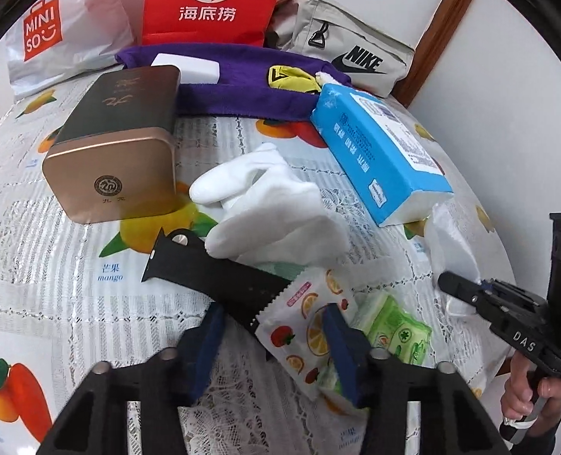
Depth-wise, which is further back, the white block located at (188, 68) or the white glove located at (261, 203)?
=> white block
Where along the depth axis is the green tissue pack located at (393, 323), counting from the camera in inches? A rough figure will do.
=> 5
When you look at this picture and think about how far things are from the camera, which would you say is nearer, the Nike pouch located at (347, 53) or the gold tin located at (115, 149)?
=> gold tin
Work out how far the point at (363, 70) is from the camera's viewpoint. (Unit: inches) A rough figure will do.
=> 16
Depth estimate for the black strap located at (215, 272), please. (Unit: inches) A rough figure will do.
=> 5
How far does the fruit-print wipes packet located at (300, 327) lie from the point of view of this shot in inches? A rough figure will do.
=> 4
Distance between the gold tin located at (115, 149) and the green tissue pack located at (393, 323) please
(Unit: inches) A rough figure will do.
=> 7
